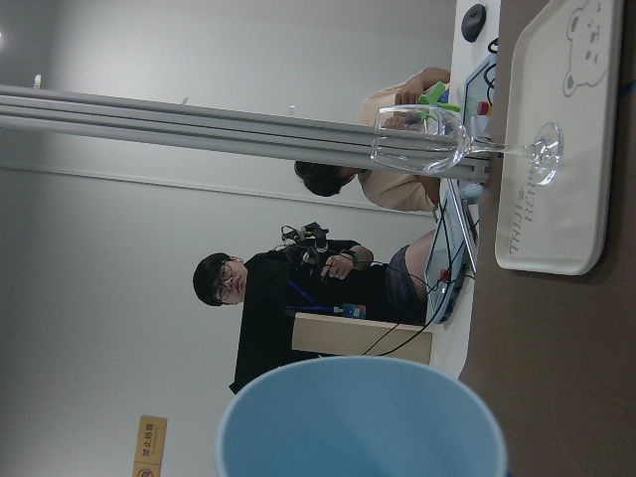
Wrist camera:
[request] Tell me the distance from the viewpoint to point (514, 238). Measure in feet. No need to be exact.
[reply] 2ft.
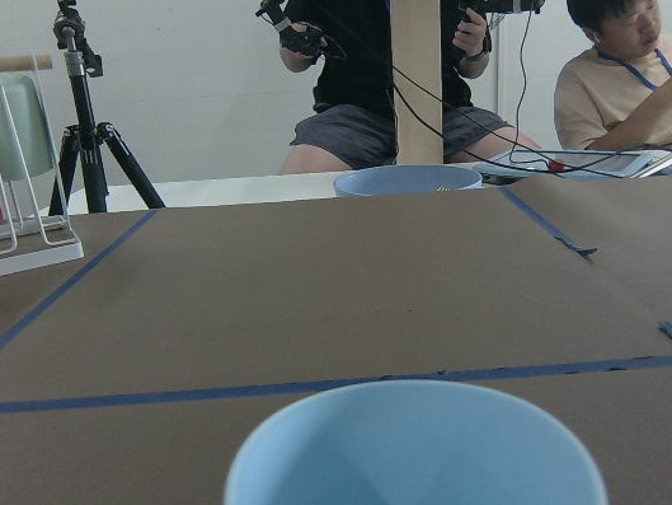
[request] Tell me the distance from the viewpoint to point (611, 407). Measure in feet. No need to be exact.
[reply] 1ft.
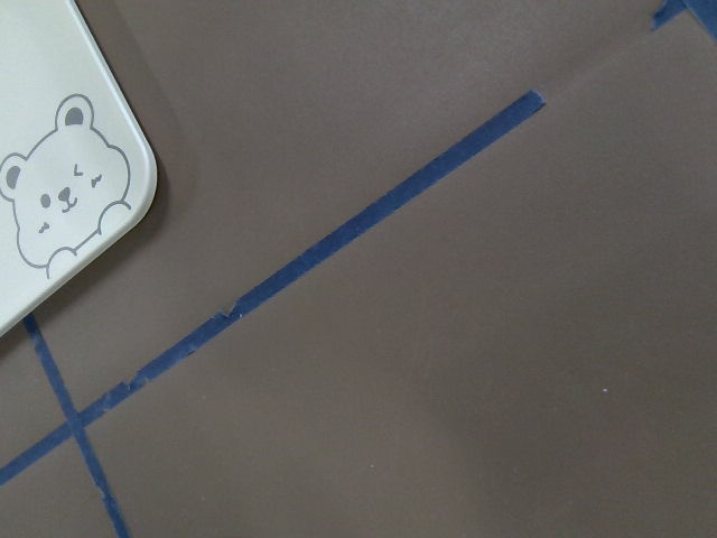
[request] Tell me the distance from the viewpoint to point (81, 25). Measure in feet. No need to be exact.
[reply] 1ft.
